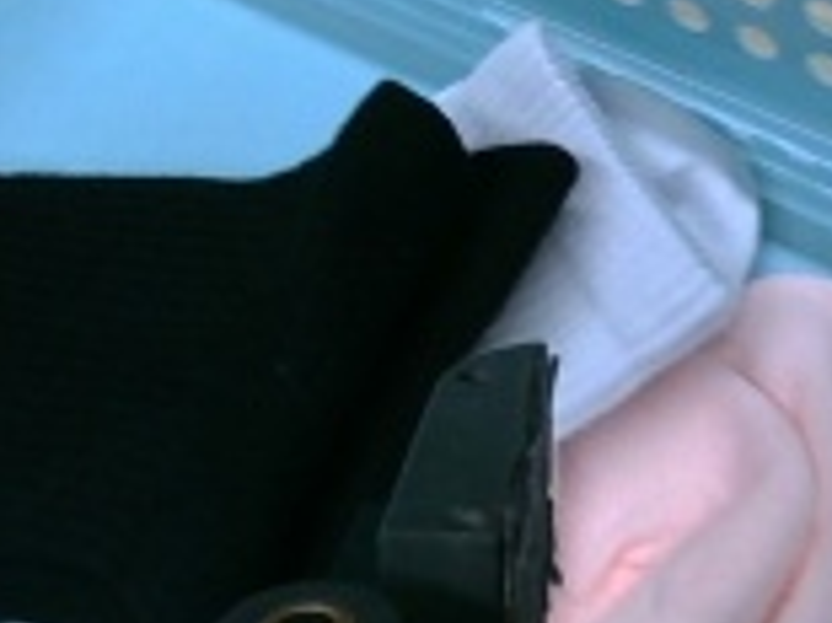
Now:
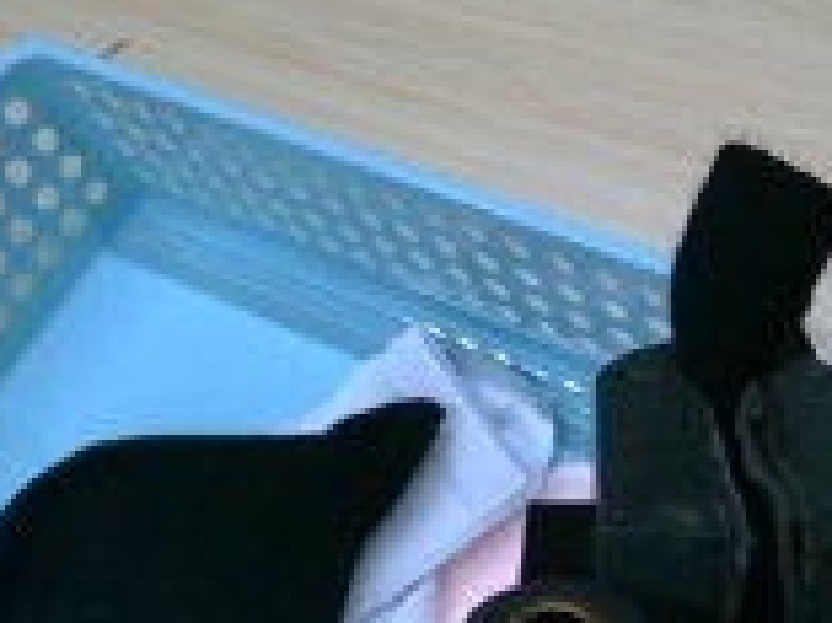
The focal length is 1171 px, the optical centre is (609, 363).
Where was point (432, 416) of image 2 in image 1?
[557, 176]
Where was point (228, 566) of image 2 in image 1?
[202, 422]
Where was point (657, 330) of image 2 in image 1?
out of view
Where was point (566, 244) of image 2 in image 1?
out of view
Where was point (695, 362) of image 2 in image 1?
moved
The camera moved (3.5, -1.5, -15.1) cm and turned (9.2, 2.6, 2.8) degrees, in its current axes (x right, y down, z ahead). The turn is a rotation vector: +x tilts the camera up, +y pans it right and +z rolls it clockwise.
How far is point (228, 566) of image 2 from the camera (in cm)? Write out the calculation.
Same point in image 1: (202, 422)
Lens distortion: small
Without the rotation = (202, 422) rotated by (-9.2, -2.6, -2.8) degrees = (139, 639)
Parallax in x = 139 − 228 = -89 px
Pixels from centre = 139 − 609 = -470 px
Depth = (focal length × move right − pixels from centre × move ahead) ÷ parallax = (1171 × 3.5 − (-470) × (-15.1)) ÷ (-89) = (4098.5 − 7097) ÷ (-89) = -2998.5 ÷ (-89) = 33.7 cm
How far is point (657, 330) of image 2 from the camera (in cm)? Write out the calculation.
Same point in image 1: out of view, so can't triangulate
Depth by eye ≈ 33.6 cm
